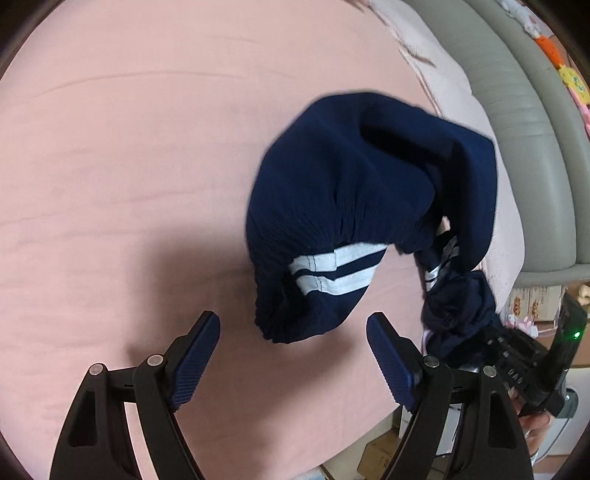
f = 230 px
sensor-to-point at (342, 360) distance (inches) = 7.0
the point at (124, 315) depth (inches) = 4.0
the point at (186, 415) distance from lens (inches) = 4.4
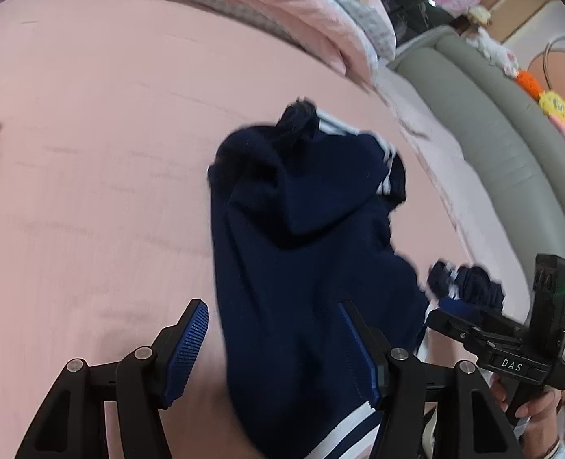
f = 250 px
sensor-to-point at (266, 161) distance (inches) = 6.4
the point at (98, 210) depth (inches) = 5.5
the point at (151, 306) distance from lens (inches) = 5.2
